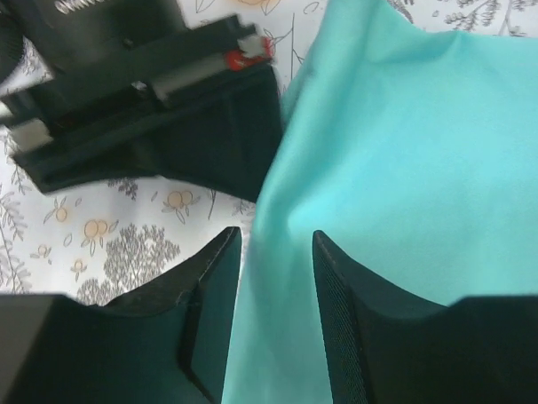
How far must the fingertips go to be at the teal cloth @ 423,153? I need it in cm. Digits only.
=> 8
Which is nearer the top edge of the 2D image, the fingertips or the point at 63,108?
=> the point at 63,108
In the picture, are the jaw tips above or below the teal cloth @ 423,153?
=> below
